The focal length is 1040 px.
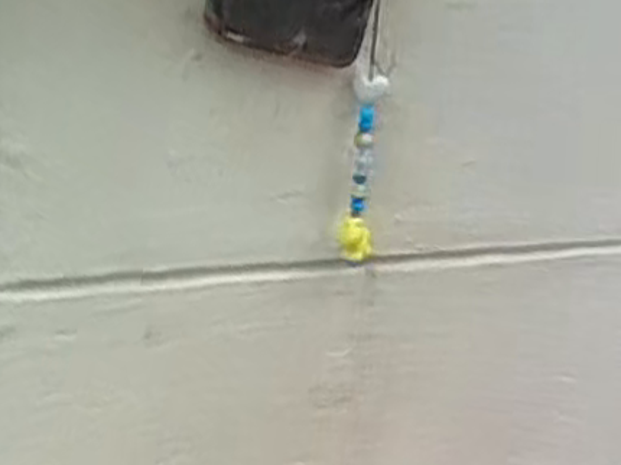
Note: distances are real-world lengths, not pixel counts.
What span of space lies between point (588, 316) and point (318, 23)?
0.27 metres

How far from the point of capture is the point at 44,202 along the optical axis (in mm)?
462

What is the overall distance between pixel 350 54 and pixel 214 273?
0.12 metres

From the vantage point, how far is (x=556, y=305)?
2.037 ft

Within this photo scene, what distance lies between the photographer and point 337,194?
528 mm

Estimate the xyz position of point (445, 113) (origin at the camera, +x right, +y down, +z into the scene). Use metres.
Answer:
(0.072, -0.063, 0.553)

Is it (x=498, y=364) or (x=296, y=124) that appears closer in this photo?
(x=296, y=124)

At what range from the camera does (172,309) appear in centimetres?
51.0

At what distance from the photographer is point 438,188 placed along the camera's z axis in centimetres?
56.4

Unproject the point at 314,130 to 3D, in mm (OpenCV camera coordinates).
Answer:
(2, -49, 509)

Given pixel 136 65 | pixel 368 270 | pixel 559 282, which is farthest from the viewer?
pixel 559 282

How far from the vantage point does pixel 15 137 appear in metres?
0.45

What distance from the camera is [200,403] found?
1.744ft

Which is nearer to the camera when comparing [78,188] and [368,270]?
[78,188]

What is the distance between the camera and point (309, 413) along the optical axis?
56.7cm

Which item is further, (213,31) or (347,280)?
(347,280)

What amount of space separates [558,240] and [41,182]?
310mm

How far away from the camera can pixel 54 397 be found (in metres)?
0.50

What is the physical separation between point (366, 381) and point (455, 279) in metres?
0.08

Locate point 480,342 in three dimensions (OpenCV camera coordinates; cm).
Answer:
(10.0, 6.5, 60.9)

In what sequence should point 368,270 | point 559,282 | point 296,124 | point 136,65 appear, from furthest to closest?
1. point 559,282
2. point 368,270
3. point 296,124
4. point 136,65

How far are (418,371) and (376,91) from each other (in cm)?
17.0
